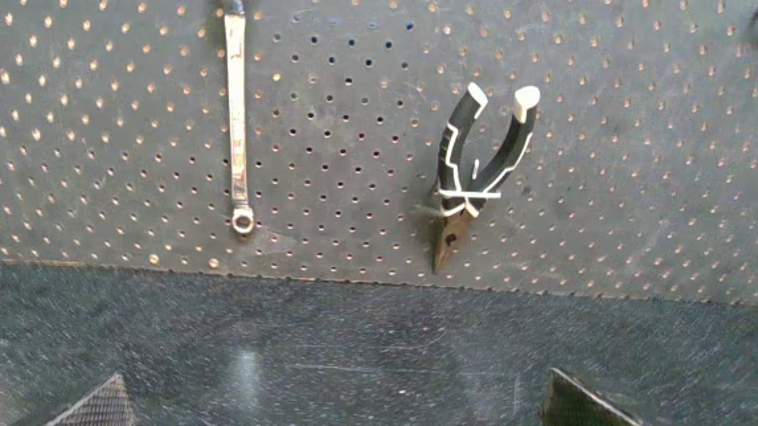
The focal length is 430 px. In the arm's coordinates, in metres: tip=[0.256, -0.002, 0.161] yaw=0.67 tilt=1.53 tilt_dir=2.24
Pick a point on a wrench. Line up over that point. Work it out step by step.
Wrench: at (236, 119)
Where the gripper would land: below the picture
Offset right in the picture ≈ -0.082 m
Offset up in the picture ≈ 0.246 m
Picture right, in the arm's axes = (cos(yaw), sin(yaw)) = (cos(0.67), sin(0.67)) = (0.784, 0.621)
Picture up, in the arm's axes = (-sin(yaw), cos(yaw)) = (-0.621, 0.784)
Move = offset right · picture right + offset up · picture up = -0.082 · (0.784, 0.621) + 0.246 · (-0.621, 0.784) = (-0.217, 0.142) m
Goal = tip + move = (0.256, -0.002) + (-0.217, 0.142) = (0.039, 0.140) m
Distance to move = √((-0.217)² + 0.142²) = 0.259 m
Lined up to begin with (within 0.02 m)? 0.259 ≥ 0.02, so no
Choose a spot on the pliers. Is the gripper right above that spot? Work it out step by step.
Pliers: at (453, 148)
Where the gripper would land: below the picture
Offset right in the picture ≈ 0.070 m
Offset up in the picture ≈ 0.214 m
Picture right, in the arm's axes = (cos(yaw), sin(yaw)) = (cos(0.67), sin(0.67)) = (0.784, 0.621)
Picture up, in the arm's axes = (-sin(yaw), cos(yaw)) = (-0.621, 0.784)
Move = offset right · picture right + offset up · picture up = 0.070 · (0.784, 0.621) + 0.214 · (-0.621, 0.784) = (-0.078, 0.211) m
Goal = tip + move = (0.256, -0.002) + (-0.078, 0.211) = (0.178, 0.209) m
Distance to move = √((-0.078)² + 0.211²) = 0.225 m
Lined up (within 0.02 m)? 0.225 ≥ 0.02, so no
